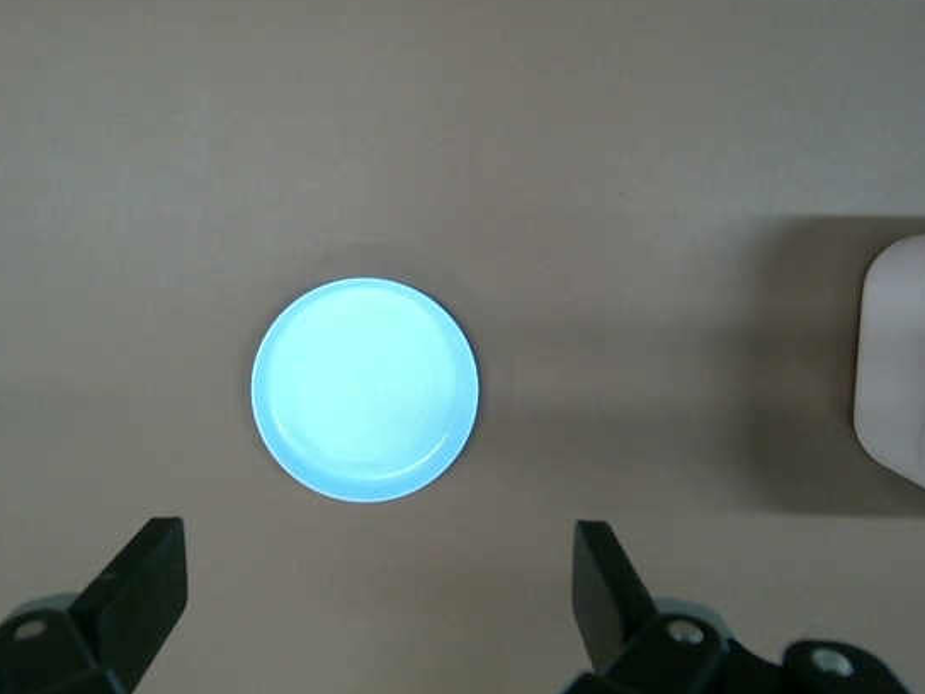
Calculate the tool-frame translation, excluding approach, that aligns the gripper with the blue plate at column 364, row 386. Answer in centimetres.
3.7 to the left, 3.7 down

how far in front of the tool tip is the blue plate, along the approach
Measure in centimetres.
38.5

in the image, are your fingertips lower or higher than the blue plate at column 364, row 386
lower

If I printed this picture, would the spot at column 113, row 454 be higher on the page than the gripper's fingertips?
yes

